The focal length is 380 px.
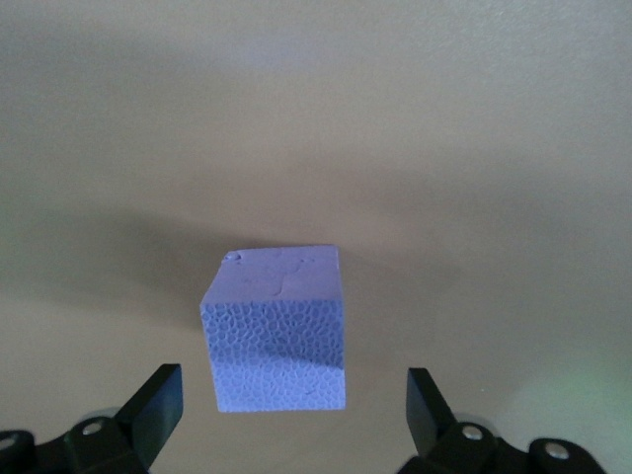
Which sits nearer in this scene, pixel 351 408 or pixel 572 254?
pixel 572 254

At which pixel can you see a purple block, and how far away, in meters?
(278, 332), 0.150 meters

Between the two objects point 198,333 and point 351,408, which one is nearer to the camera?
point 198,333

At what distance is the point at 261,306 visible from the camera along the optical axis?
14.5cm

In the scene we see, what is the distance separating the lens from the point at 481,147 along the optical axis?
0.596 ft

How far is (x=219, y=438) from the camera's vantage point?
0.911 feet

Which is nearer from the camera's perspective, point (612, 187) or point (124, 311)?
point (612, 187)

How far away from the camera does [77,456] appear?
92mm

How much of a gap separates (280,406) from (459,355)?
133mm

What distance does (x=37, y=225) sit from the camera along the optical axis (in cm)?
19.5

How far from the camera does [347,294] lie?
0.722 ft

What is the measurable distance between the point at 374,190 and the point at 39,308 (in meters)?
0.203

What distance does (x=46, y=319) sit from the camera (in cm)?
22.4

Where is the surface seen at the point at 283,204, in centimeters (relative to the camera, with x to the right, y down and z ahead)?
(-1.8, -1.8, 19.3)

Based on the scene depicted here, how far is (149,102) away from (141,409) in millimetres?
126

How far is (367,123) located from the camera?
17.5 centimetres

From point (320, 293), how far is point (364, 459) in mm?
208

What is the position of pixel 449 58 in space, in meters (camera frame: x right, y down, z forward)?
(0.056, -0.078, 0.162)
